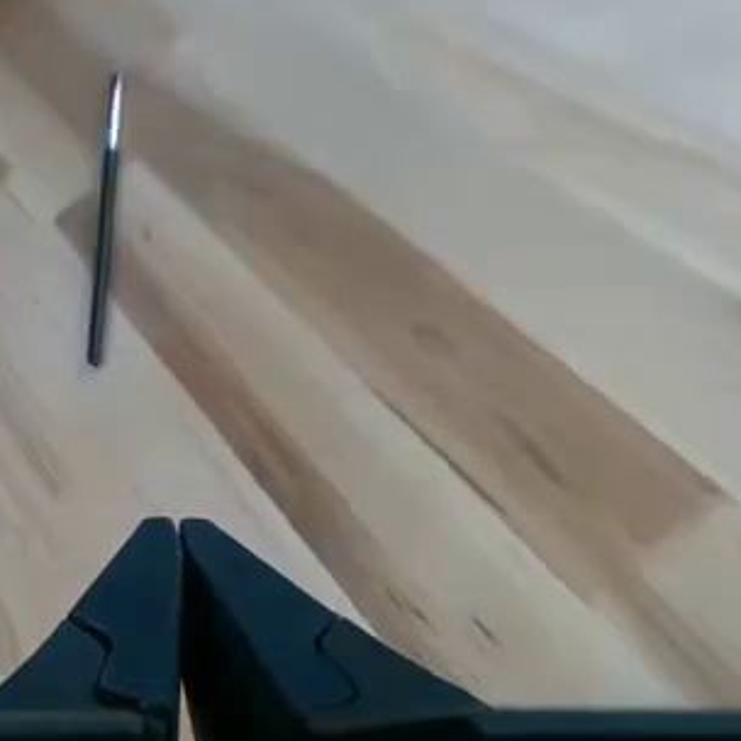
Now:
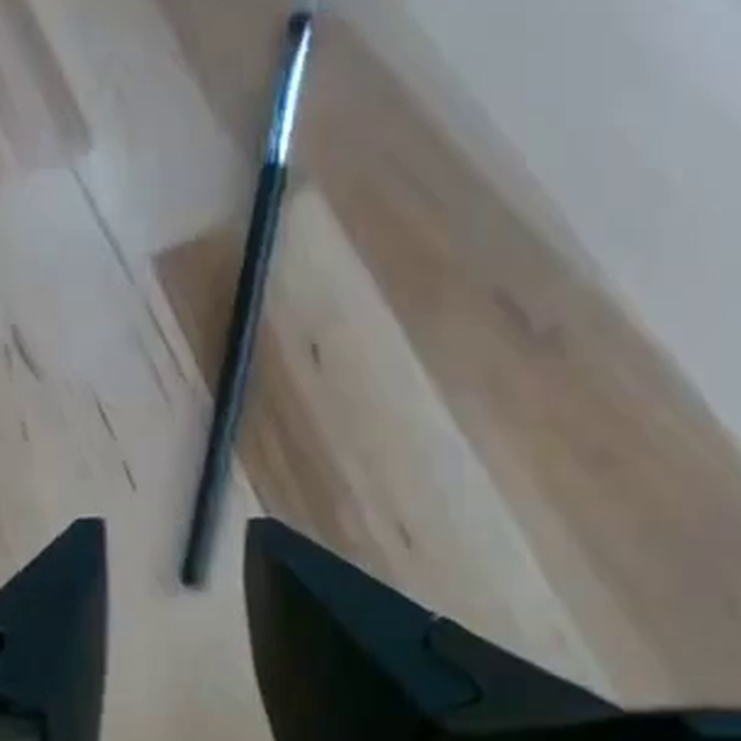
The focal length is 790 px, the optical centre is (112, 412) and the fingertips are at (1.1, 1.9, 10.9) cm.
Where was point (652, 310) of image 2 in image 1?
[319, 159]
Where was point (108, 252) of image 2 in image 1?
[29, 224]
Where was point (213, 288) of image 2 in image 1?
[88, 222]
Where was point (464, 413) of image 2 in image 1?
[232, 241]
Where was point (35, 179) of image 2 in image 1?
out of view
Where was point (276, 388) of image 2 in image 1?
[127, 257]
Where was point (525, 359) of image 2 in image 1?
[257, 202]
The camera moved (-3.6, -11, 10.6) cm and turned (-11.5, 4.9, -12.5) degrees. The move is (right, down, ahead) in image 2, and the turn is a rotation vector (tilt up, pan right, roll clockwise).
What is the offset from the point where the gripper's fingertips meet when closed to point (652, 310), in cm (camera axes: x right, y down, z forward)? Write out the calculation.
In image 1: (319, 159)
Lens distortion: small
Without the rotation = (319, 159) rotated by (11.5, -4.9, 12.5) degrees = (333, 28)
Parallax in x = 333 - 652 = -319 px
Pixels from centre = 333 - 112 = 221 px
Depth = (focal length · move right - pixels from centre · move ahead) / parallax = (790 · (-3.6) - 221 · 10.6) / (-319) = (-2844 - 2342.6) / (-319) = -5186.6 / (-319) = 16.3 cm
Right of the camera = (x - centre x) · depth / focal length = (652 - 112) · 16.3 / 790 = 11.1 cm
Down from the camera = (y - centre y) · depth / focal length = (310 - 412) · 16.3 / 790 = -2.1 cm
Offset = (right, down, depth) - fingertips = (11.1, -2.1, 16.3) - (1.1, 1.9, 10.9) = (10.0, -4.0, 5.4) cm
Between the fingers? no
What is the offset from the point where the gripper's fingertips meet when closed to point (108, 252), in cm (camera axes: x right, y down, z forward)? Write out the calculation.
In image 1: (29, 224)
Lens distortion: small
Without the rotation = (29, 224) rotated by (11.5, -4.9, 12.5) degrees = (16, 21)
Parallax in y = 21 - 252 = -231 px
Pixels from centre = 21 - 412 = -391 px
Depth = (focal length · move down - pixels from centre · move ahead) / parallax = (790 · (-11) - (-391) · 10.6) / (-231) = (-8690 - (-4144.6)) / (-231) = -4545.4 / (-231) = 19.7 cm
Right of the camera = (x - centre x) · depth / focal length = (108 - 112) · 19.7 / 790 = -0.1 cm
Down from the camera = (y - centre y) · depth / focal length = (252 - 412) · 19.7 / 790 = -4.0 cm
Offset = (right, down, depth) - fingertips = (-0.1, -4.0, 19.7) - (1.1, 1.9, 10.9) = (-1.2, -5.9, 8.8) cm
Between the fingers? no
